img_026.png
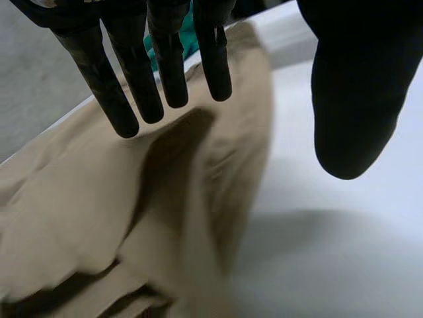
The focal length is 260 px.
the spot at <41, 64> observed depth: 70.4 centimetres.
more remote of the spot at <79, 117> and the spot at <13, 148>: The spot at <13, 148>.
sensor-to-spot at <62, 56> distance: 74.8 centimetres.
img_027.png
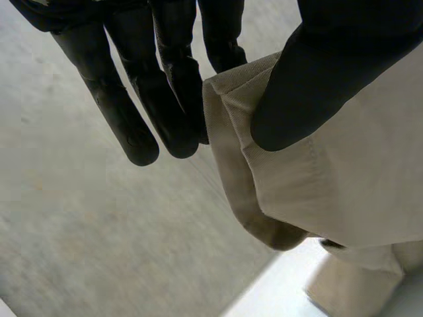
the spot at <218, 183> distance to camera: 74.5 centimetres.
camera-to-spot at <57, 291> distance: 63.6 centimetres.
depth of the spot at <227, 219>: 73.8 centimetres.
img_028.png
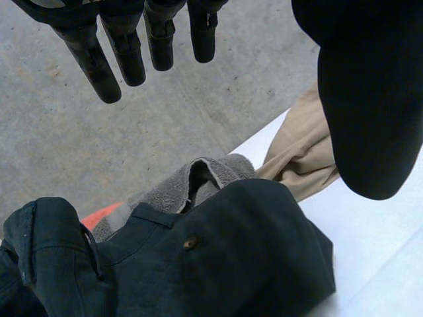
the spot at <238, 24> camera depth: 71.5 centimetres.
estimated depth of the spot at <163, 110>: 67.8 centimetres.
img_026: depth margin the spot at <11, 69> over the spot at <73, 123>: 31.3 centimetres.
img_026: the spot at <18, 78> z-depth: 65.6 centimetres.
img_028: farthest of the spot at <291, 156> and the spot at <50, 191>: The spot at <50, 191>.
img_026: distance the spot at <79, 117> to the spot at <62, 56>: 54.4 centimetres.
